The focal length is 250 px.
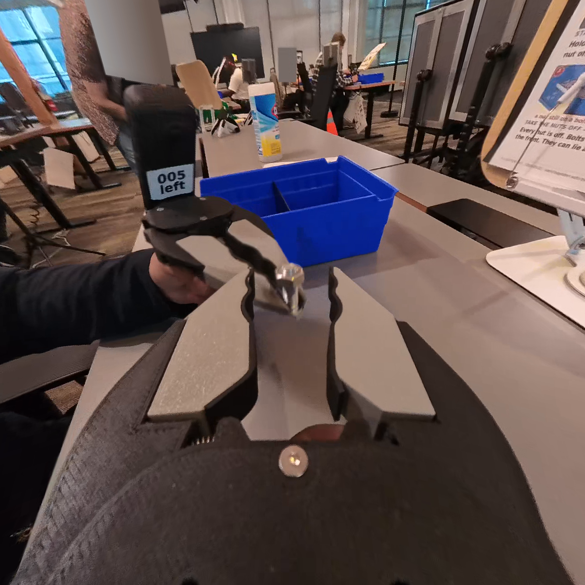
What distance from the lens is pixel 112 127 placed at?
66.78 inches

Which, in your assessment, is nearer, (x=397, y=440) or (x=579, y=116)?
(x=397, y=440)

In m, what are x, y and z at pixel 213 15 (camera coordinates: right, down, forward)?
(-1.598, -5.593, 4.959)

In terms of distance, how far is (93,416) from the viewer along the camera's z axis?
6.2cm

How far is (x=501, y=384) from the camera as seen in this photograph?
0.756ft

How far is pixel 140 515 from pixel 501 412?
0.277m

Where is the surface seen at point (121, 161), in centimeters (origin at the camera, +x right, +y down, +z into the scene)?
(-305.7, -232.9, 437.8)

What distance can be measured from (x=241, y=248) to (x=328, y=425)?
17.1 cm

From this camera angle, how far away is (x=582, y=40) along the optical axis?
0.222 m

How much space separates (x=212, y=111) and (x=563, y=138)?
184.7 centimetres

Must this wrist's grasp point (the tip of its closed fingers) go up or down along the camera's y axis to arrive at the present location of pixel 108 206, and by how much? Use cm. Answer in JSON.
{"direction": "up", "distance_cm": 101.7}

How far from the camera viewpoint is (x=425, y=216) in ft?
1.585

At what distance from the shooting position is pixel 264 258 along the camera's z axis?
0.180 meters

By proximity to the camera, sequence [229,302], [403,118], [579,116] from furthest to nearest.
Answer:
1. [403,118]
2. [579,116]
3. [229,302]

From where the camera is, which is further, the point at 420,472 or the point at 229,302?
the point at 229,302

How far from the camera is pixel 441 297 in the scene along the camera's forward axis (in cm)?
32.0

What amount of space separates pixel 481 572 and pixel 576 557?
219 millimetres

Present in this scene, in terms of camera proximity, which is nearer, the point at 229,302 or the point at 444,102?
the point at 229,302

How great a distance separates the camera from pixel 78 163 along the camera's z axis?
3.606 metres

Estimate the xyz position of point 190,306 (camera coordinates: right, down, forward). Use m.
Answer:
(-0.129, 0.018, 0.310)

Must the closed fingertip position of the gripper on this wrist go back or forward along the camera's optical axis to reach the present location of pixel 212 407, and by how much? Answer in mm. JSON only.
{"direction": "back", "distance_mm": 89}

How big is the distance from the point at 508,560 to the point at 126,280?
1.105ft

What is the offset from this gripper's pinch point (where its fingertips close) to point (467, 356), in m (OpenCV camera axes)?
(0.182, 0.081, 0.102)

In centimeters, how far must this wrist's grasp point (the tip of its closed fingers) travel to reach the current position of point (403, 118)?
119.1

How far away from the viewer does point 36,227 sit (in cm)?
263.1

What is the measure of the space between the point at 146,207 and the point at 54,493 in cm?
23.0

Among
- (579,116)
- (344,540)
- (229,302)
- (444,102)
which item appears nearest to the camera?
(344,540)
